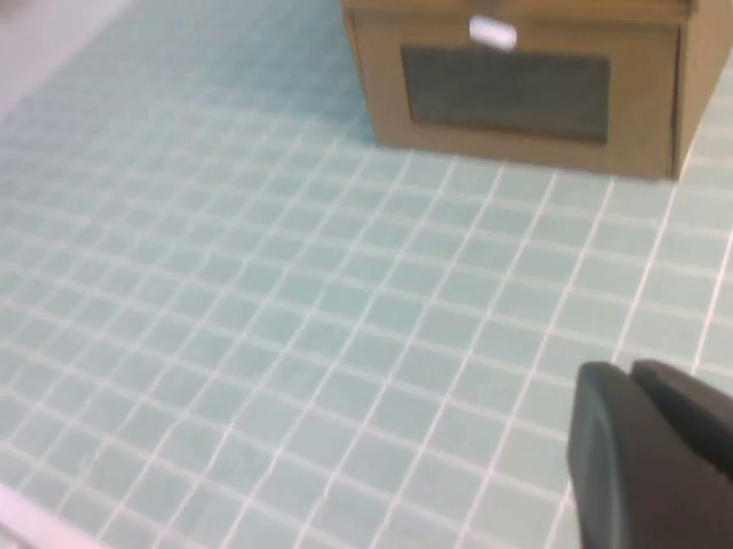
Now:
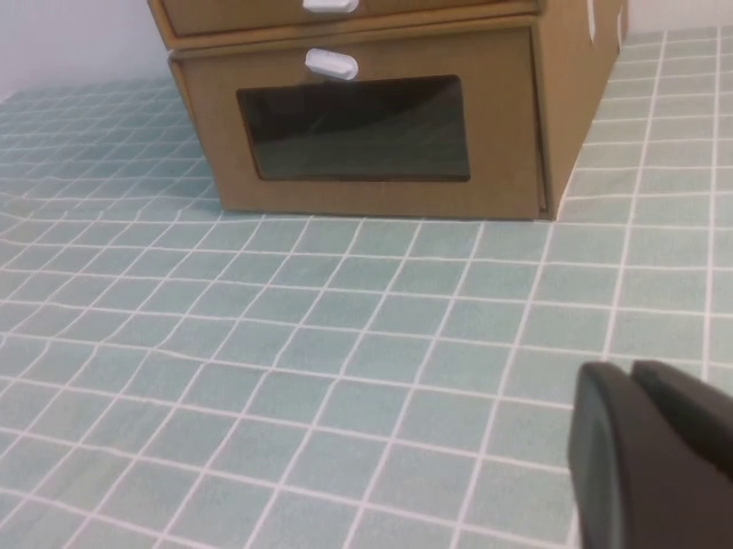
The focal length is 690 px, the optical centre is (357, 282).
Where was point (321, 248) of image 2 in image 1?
[465, 190]
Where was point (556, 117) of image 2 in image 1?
[692, 98]
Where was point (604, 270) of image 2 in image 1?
[716, 238]
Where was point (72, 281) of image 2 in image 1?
[253, 202]
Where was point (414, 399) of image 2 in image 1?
[548, 342]
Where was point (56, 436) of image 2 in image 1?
[269, 340]
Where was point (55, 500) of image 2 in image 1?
[279, 390]
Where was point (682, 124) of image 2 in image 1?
out of view
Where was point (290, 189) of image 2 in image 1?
[439, 132]
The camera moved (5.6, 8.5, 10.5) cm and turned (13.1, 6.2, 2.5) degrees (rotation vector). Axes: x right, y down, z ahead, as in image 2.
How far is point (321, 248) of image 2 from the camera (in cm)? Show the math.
In image 1: (465, 190)
Lens distortion: small
With the camera's turn undone = (465, 190) rotated by (-13.1, -6.2, -2.5) degrees = (388, 346)
Disparity in y = 346 - 248 = 98 px
Pixels from centre = 346 - 282 = 64 px
Depth = (focal length × move down - pixels from centre × move ahead) / disparity = (690 × 8.5 - 64 × 10.5) / 98 = (5865 - 672) / 98 = 5193 / 98 = 53.0 cm
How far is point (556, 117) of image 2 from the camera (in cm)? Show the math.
In image 1: (692, 98)
Lens distortion: small
With the camera's turn undone = (692, 98) rotated by (-13.1, -6.2, -2.5) degrees = (590, 253)
Disparity in y = 253 - 117 = 136 px
Pixels from centre = 253 - 282 = -29 px
Depth = (focal length × move down - pixels from centre × move ahead) / disparity = (690 × 8.5 - (-29) × 10.5) / 136 = (5865 - (-304.5)) / 136 = 6169.5 / 136 = 45.4 cm
